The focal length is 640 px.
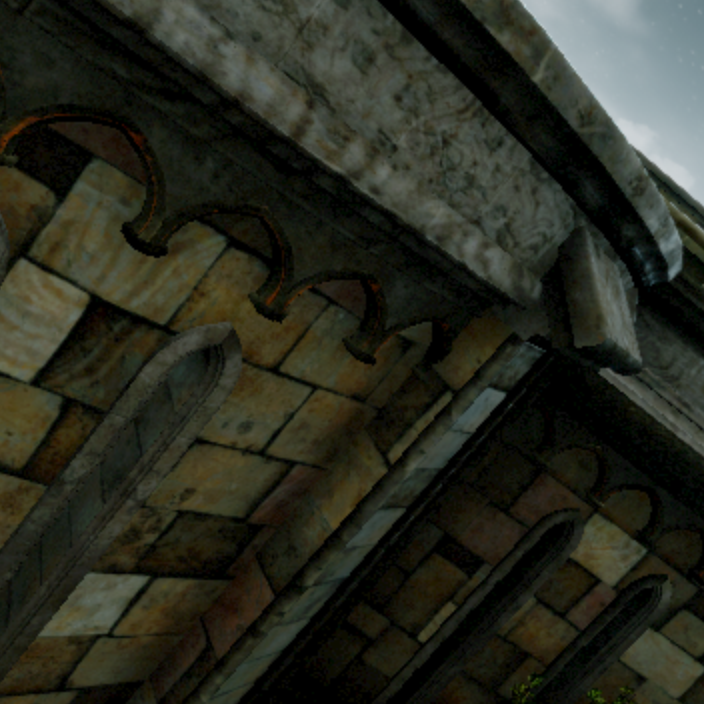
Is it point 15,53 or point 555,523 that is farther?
point 555,523

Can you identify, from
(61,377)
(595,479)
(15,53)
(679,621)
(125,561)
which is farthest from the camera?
(679,621)

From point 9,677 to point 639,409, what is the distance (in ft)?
13.5

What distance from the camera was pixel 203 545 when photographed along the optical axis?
355 centimetres

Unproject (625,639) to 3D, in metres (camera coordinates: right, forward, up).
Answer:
(2.27, 5.72, -2.32)

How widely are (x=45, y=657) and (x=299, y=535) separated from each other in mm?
1357

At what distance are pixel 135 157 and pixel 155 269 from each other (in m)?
0.44

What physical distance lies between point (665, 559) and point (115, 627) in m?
4.23

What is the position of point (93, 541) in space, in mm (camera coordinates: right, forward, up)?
(-1166, 3078, -821)

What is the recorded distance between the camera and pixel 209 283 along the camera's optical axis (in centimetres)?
254

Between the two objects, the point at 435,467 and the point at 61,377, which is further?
the point at 435,467

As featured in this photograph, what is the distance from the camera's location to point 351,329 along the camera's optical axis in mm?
3033

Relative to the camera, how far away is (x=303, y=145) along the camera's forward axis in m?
2.05

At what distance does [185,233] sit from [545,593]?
4581 mm

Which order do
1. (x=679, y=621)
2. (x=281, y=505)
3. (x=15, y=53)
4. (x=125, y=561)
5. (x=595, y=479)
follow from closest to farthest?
(x=15, y=53)
(x=125, y=561)
(x=281, y=505)
(x=595, y=479)
(x=679, y=621)

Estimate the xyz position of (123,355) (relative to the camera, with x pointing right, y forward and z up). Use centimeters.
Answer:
(-91, 260, 1)

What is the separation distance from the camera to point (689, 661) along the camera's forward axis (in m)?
5.83

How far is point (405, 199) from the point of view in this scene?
2306mm

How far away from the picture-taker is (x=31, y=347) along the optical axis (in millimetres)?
2462

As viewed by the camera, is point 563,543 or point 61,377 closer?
point 61,377

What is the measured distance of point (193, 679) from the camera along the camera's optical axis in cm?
392

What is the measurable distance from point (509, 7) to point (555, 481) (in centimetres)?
411

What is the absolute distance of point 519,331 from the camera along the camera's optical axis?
3142mm
